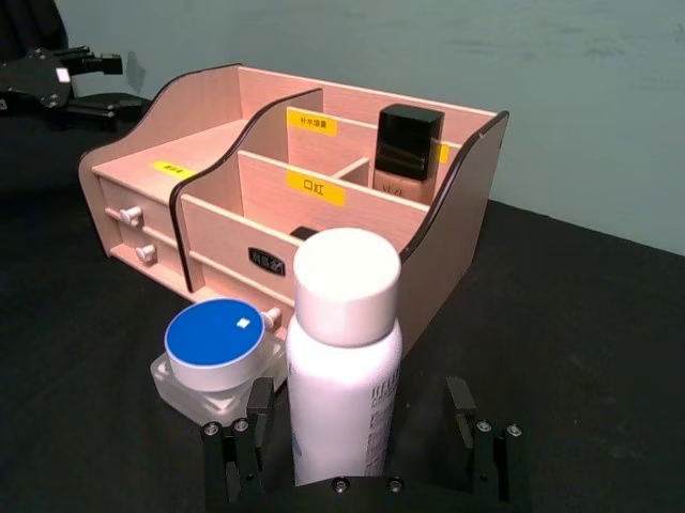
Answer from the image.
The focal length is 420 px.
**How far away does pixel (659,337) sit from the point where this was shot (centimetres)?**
Roughly 31.2 cm.

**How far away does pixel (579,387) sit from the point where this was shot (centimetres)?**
Roughly 27.2 cm.

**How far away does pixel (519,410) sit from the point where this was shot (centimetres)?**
Roughly 25.7 cm.

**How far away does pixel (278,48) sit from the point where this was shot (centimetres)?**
Roughly 58.9 cm.

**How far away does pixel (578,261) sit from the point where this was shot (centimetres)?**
Roughly 39.2 cm.

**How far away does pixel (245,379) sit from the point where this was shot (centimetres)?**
Roughly 22.3 cm.

